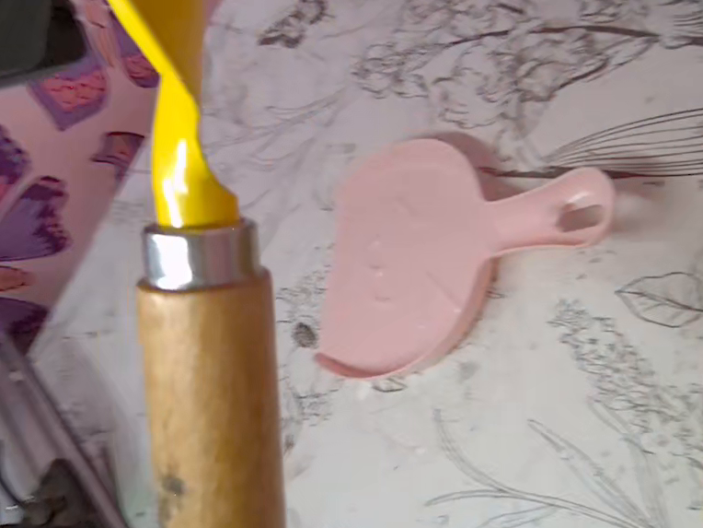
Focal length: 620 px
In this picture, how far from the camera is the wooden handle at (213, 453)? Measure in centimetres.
approximately 10.2 cm
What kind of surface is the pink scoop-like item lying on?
A whitish surface with a botanical print
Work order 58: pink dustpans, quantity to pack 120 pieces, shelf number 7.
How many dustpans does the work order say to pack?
120 pieces
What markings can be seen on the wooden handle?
A dark smudge near the bottom
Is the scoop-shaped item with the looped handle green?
No, it is pink.
